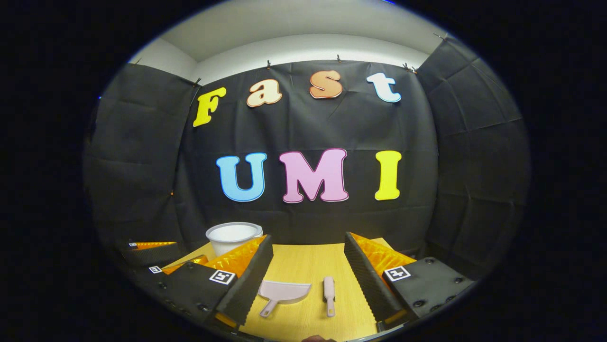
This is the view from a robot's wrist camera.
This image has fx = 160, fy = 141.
From this vantage point, how far off is the desktop at (308, 266) in centimetres? Just the number. 41.7
Has the spot at pixel (342, 116) got more than 66 cm of space between it and the camera? no
does the spot at pixel (372, 207) sit further than 90 cm away from the lens no
How far into the scene is the spot at pixel (252, 217), counting from the camera in centimetres? Just the number. 52.1
Say the depth of the spot at pixel (202, 176). Measure in centimetres. Just the number. 54.4
What's the depth to the spot at pixel (231, 212) in centimetres? Just the number. 53.1
Is the separation between the spot at pixel (280, 71) and the camera under 100 cm? yes
